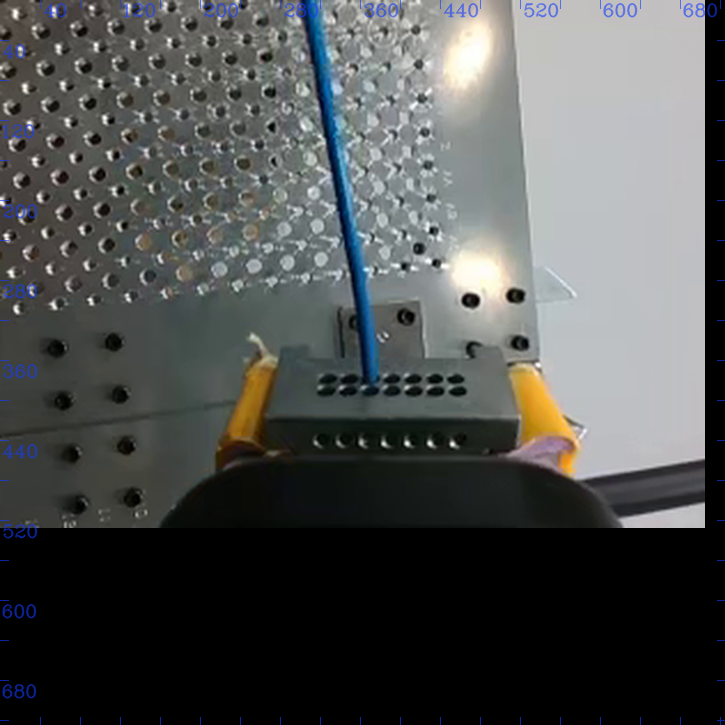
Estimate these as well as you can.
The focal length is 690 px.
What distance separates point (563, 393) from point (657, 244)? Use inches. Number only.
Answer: 4.7
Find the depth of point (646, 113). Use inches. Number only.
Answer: 18.0
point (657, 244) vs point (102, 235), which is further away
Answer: point (657, 244)
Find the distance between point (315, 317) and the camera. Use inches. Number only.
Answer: 16.3
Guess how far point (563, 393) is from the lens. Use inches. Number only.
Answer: 18.3
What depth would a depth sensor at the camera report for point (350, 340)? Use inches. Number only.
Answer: 16.2
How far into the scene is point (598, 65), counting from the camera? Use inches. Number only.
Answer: 17.8
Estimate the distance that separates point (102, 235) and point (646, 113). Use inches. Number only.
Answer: 13.9
